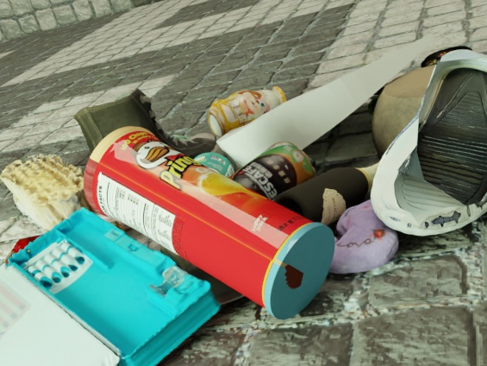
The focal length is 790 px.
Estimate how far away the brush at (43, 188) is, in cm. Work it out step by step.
Edges: (13, 161), (52, 228)
True size across the view ≈ 10.0 cm
Apparent size = √((52 − 13)² + (228 − 161)²) = 78 px
Depth = focal length × true size ÷ apparent size = 790 × 10.0 ÷ 78 = 101.3 cm
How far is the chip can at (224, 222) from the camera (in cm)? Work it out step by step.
Edges: (88, 157), (324, 282)
True size across the view ≈ 22.4 cm
Apparent size = √((324 − 88)² + (282 − 157)²) = 267 px
Depth = focal length × true size ÷ apparent size = 790 × 22.4 ÷ 267 = 66.3 cm
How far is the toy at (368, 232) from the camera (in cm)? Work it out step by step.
Edges: (364, 201), (364, 272)
True size across the view ≈ 6.1 cm
Apparent size = 272 − 201 = 71 px
Depth = focal length × true size ÷ apparent size = 790 × 6.1 ÷ 71 = 67.9 cm
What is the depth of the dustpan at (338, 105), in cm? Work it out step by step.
Edges: (222, 149), (436, 42)
True size across the view ≈ 28.8 cm
Apparent size = √((436 − 222)² + (149 − 42)²) = 239 px
Depth = focal length × true size ÷ apparent size = 790 × 28.8 ÷ 239 = 95.2 cm
